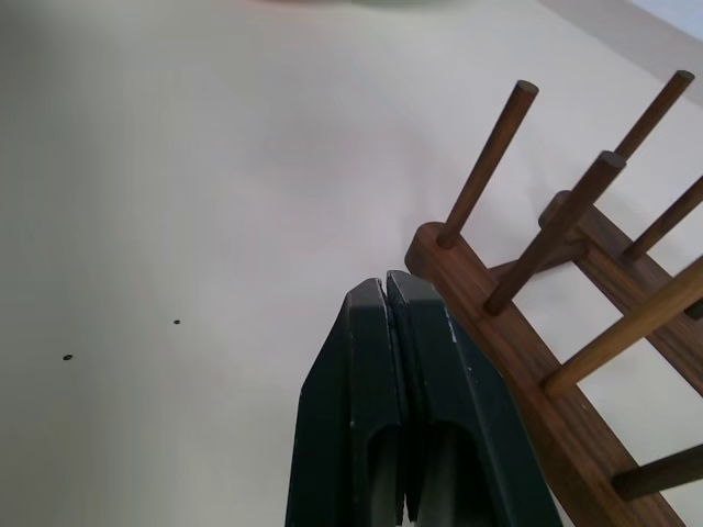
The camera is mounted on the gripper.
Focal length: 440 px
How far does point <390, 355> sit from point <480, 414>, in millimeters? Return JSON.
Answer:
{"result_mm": 15}
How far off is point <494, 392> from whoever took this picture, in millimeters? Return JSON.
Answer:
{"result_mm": 65}
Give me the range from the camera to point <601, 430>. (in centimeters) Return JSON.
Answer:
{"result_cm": 15.5}
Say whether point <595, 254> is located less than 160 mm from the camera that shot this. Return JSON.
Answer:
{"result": false}
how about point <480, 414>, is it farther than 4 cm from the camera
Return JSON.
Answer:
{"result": true}
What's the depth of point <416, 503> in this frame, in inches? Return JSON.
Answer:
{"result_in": 2.7}
